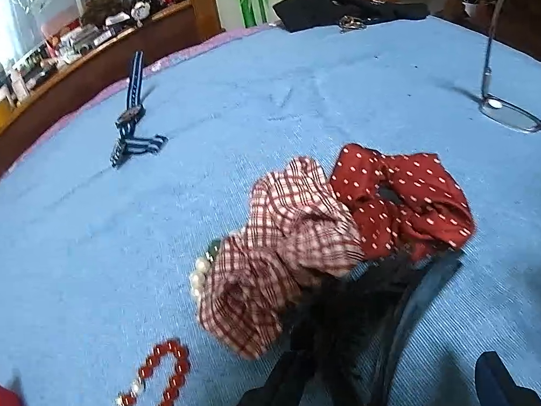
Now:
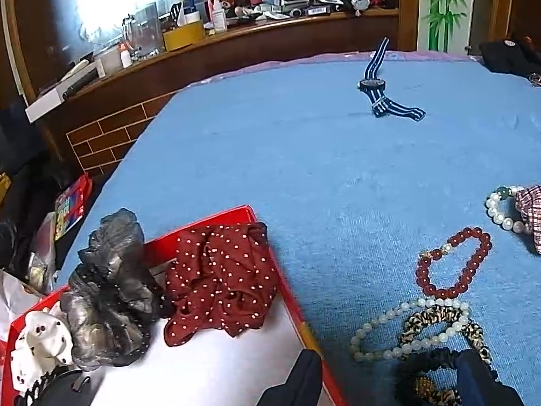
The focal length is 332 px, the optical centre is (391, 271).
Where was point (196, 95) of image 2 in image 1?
[1, 193]
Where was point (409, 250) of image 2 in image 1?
[109, 395]
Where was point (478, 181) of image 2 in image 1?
[193, 236]
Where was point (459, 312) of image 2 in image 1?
out of view
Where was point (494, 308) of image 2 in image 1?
out of view
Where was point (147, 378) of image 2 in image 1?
out of view
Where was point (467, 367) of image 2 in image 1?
on the gripper
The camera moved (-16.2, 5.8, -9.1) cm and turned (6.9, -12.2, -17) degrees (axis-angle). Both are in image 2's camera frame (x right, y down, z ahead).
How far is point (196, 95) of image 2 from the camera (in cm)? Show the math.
Same point in image 1: (1, 193)
Lens distortion: too large to triangulate
Depth by eye ≈ 48.3 cm
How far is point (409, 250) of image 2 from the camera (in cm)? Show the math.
Same point in image 1: (109, 395)
Lens distortion: too large to triangulate
Depth by eye ≈ 24.5 cm
